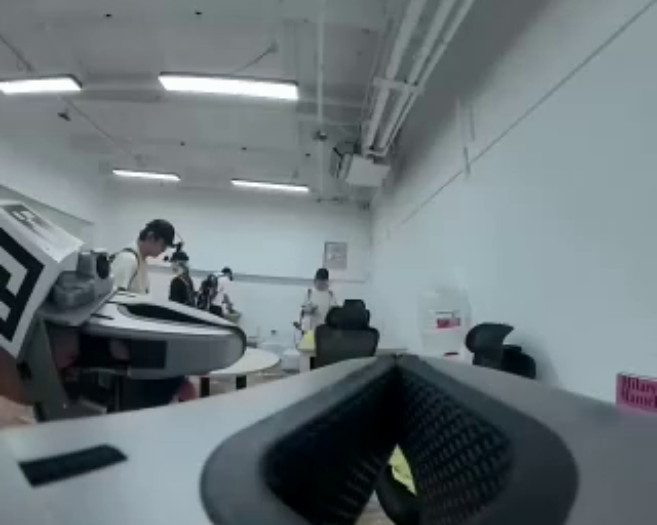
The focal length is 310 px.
What depth does the camera see the pink box near (637,394) at? (Unit: centimetres) Format: JSON
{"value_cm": 60.6}
Who's closer to the camera, the point at (641,187) or the point at (311,19)? Format: JSON
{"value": "point at (641,187)"}
What's the depth of the point at (274,329) in this frame? (Unit: centimetres) Format: JSON
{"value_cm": 620.2}
How far away does the point at (532,236) sit from the point where this was shot? (Unit: centimetres) Format: JSON
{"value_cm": 120.9}
Checking: how far is the point at (329,398) from my camera right now? (Unit: centimetres) Format: JSON
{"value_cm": 8.9}
Who is nearer to the camera, the point at (196,361) or the point at (235,314)? Format: JSON
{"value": "point at (196,361)"}
Estimate the real-world distance between the point at (196,361) and the pink box near (637,394). (Unit: centimetres) Format: JSON
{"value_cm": 108.6}
Length of the straight line joining the point at (274,329) and the point at (235,314)? (Unit: centimetres) Format: JSON
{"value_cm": 80.1}
